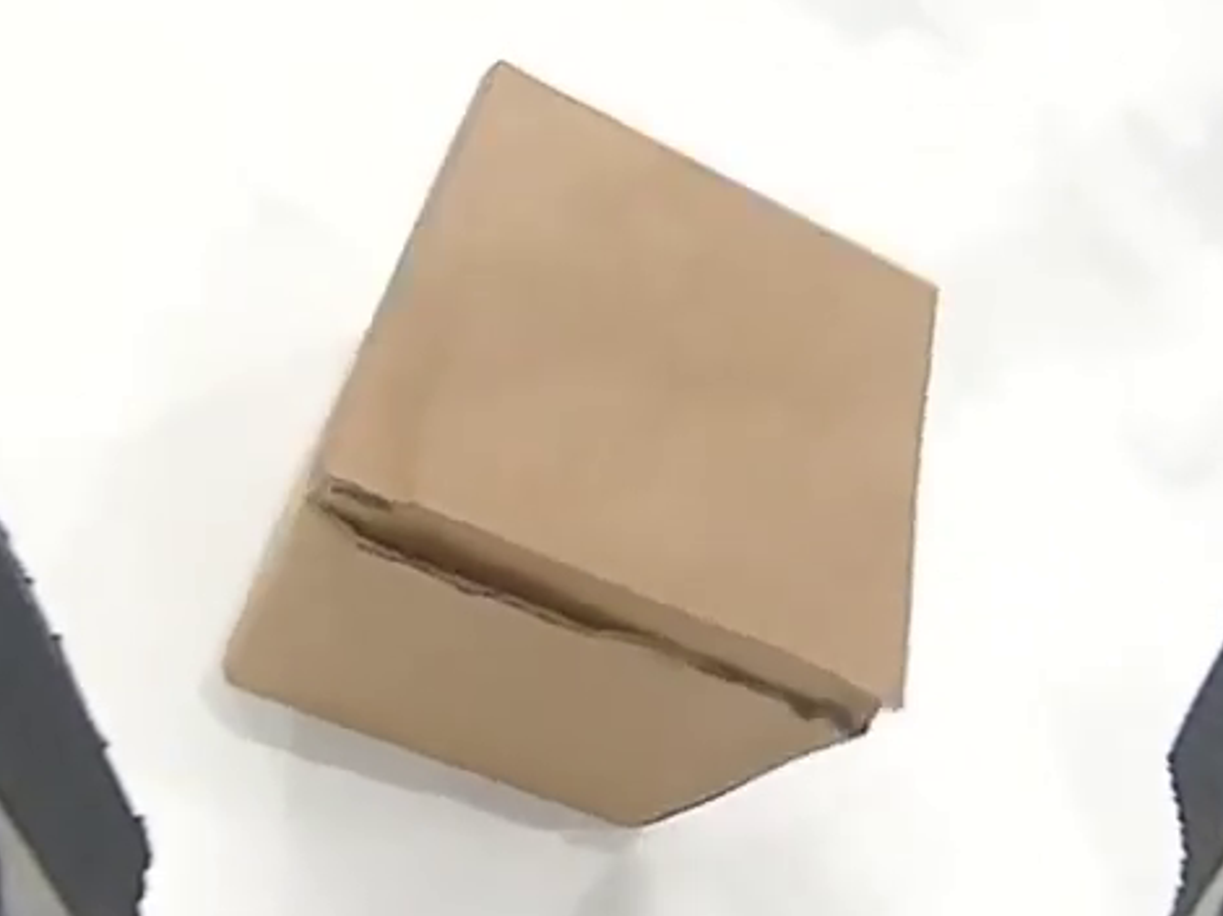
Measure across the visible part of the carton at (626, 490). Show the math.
True span ≈ 8.0 cm
Opposite edges: (351, 366), (908, 618)
Apparent span = √((908 − 351)² + (618 − 366)²) = 611 px
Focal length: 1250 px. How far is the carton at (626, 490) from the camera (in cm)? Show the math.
Distance = focal length × true span ÷ apparent span = 1250 × 8.0 ÷ 611 = 16.4 cm
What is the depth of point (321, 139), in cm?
26.8
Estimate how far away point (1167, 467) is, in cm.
33.6
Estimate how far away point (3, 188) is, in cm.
23.6
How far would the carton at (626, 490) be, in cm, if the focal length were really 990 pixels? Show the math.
Distance = focal length × true span ÷ apparent span = 990 × 8.0 ÷ 611 = 13.0 cm
